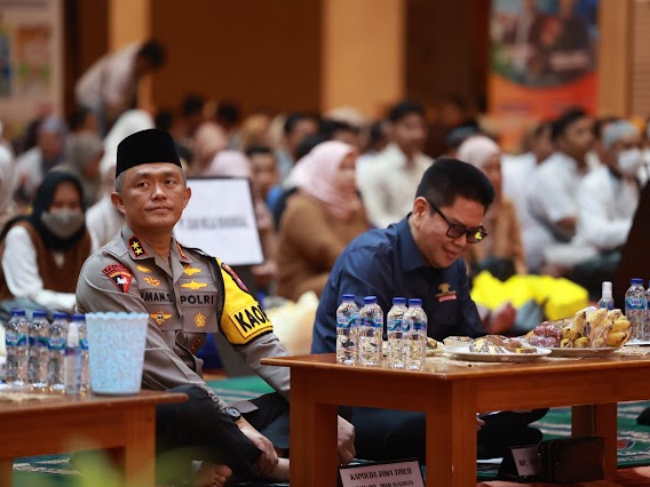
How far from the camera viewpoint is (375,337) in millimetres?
9930

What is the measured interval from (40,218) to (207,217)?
5.81 feet

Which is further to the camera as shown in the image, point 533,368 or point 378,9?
point 378,9

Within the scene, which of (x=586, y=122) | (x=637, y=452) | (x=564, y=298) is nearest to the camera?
(x=637, y=452)

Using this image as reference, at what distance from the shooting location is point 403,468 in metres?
10.5

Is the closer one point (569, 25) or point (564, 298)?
point (564, 298)

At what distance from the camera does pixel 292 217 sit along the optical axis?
1934 centimetres

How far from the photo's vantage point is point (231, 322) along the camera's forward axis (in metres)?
10.8

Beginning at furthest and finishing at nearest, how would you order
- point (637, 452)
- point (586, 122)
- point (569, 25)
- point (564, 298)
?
1. point (569, 25)
2. point (586, 122)
3. point (564, 298)
4. point (637, 452)

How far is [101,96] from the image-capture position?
93.4ft

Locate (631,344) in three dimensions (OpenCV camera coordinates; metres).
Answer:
(1.10, 0.36, 11.23)

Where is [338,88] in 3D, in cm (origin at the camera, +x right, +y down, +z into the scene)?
(15, -174, 3491)

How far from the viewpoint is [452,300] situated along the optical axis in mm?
12134

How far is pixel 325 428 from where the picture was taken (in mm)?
10258

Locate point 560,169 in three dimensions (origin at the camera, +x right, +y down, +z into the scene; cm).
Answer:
(199, -62, 2635)

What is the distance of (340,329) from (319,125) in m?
18.3

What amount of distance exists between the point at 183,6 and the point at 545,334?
3359cm

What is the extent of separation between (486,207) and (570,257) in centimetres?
1339

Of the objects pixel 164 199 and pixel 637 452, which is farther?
pixel 637 452

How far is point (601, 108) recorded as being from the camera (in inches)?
1429

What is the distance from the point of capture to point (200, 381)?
10460mm

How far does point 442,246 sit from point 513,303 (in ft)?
24.8

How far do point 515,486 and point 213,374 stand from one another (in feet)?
22.1
